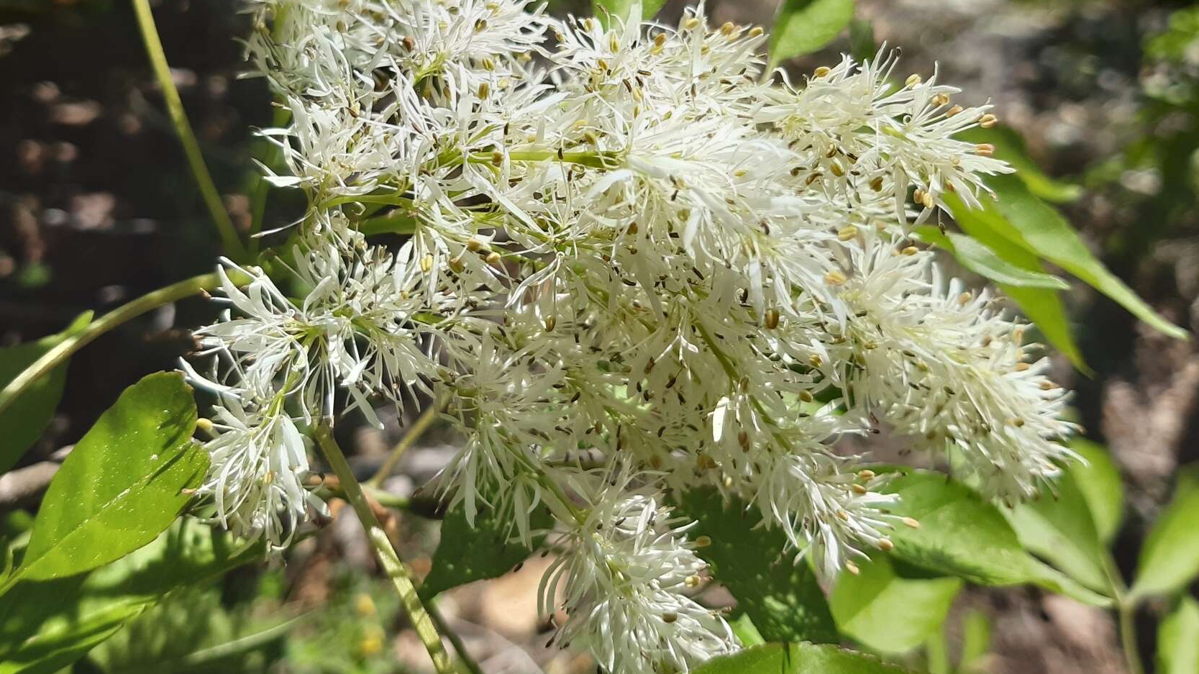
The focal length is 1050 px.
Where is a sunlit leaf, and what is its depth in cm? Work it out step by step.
Pixel: (969, 539)
Endpoints: (892, 488), (1104, 603)
Apparent span = √((1104 − 892)² + (603 − 488)²) = 241 px
Physical span ≈ 3.9 cm
Distance = focal length × physical span ÷ apparent span = 1050 × 3.9 ÷ 241 = 17.0 cm
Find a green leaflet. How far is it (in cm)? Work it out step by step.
Pixel: (119, 481)
Endpoints: (40, 579), (189, 388)
Apparent span = √((189 − 40)² + (579 − 388)²) = 242 px
Physical span ≈ 3.0 cm
Distance = focal length × physical span ÷ apparent span = 1050 × 3.0 ÷ 242 = 13.0 cm
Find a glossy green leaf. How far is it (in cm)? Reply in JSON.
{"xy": [68, 616], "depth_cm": 16.1}
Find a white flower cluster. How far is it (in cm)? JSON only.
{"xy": [584, 247], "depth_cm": 13.0}
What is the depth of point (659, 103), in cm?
13.1
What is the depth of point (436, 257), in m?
0.13
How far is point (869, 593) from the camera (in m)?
0.19
